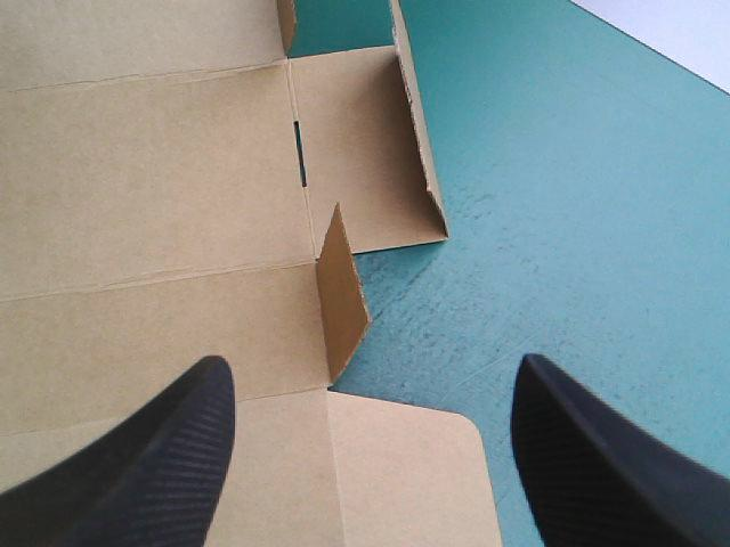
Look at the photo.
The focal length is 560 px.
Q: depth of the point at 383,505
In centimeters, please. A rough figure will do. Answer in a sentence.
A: The point at 383,505 has a depth from the camera of 37 cm.
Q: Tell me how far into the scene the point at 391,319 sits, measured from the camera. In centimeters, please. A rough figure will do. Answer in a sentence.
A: The distance from the camera to the point at 391,319 is 42 cm.
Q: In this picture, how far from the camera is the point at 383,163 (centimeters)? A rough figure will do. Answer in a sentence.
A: The z-distance from the camera to the point at 383,163 is 46 cm.
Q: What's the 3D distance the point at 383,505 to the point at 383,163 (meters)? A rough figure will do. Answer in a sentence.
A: The direct distance between the point at 383,505 and the point at 383,163 works out to 0.25 m.
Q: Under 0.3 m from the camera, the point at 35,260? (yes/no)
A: no
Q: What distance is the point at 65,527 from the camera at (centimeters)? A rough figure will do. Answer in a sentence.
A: The point at 65,527 has a depth from the camera of 6 cm.
